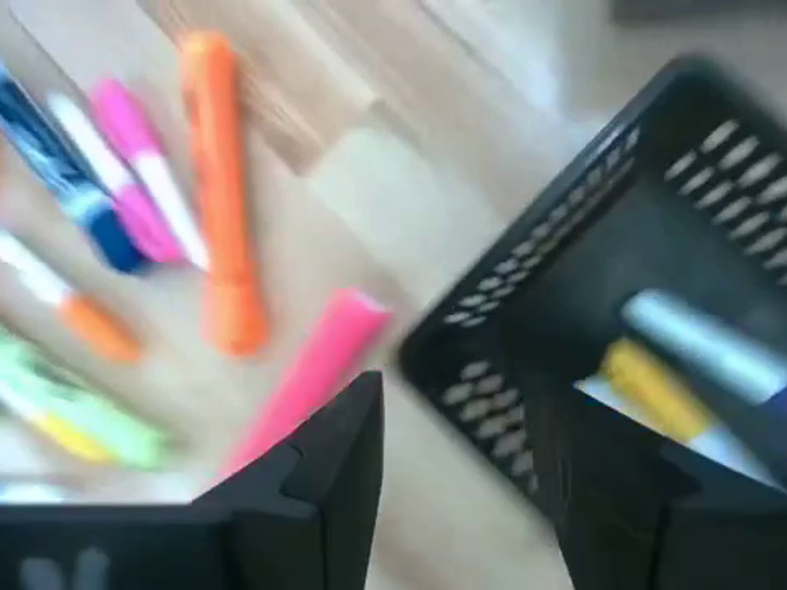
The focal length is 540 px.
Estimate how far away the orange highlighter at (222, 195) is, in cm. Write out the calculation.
Actual size ≈ 12.3 cm
Edge pixels: (204, 33), (241, 354)
Size in pixels = √((241 − 204)² + (354 − 33)²) = 323 px
Distance from the camera = focal length × actual size / size in pixels = 540 × 12.3 / 323 = 20.6 cm
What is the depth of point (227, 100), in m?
0.20
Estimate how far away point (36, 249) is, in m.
0.23
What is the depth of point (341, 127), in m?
0.20
